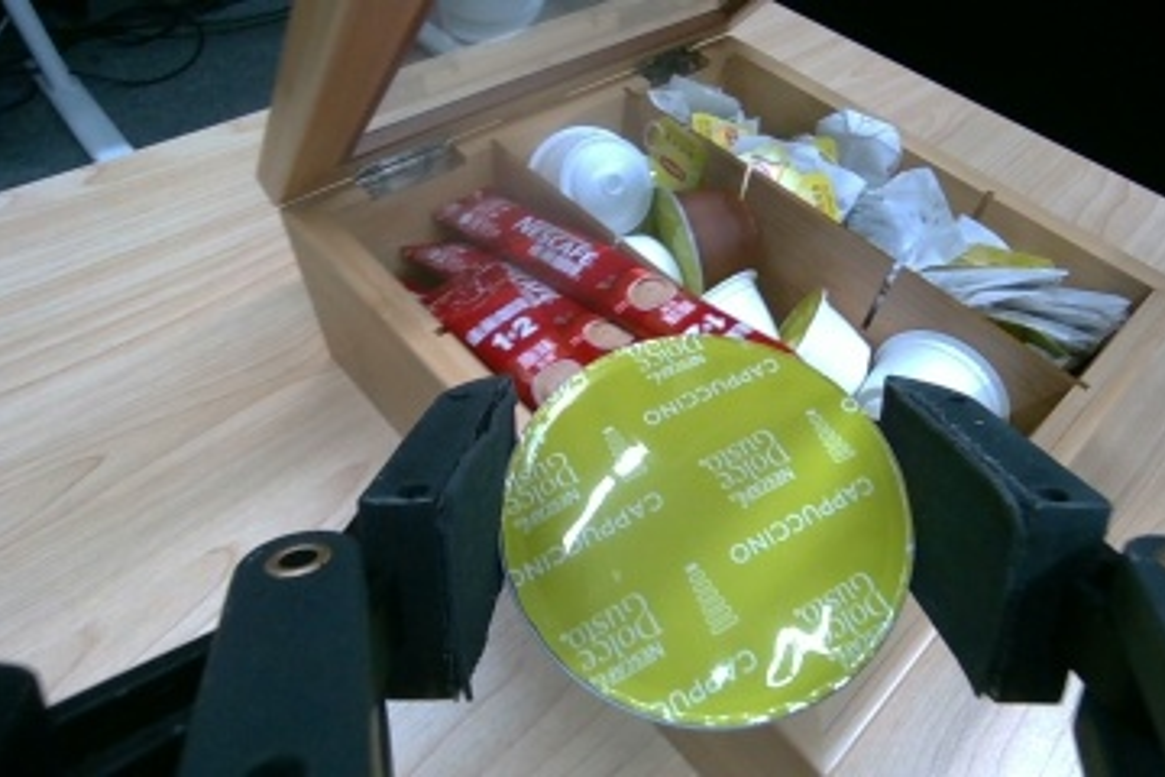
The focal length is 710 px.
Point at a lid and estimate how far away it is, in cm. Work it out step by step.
Location: (707, 542)
Edges: (503, 532), (910, 532)
Apparent span = 910 − 503 = 407 px
Physical span ≈ 4.6 cm
Depth = focal length × physical span / apparent span = 710 × 4.6 / 407 = 8.0 cm
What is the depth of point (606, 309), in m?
0.22
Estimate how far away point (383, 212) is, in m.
0.25
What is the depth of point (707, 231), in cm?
25.4
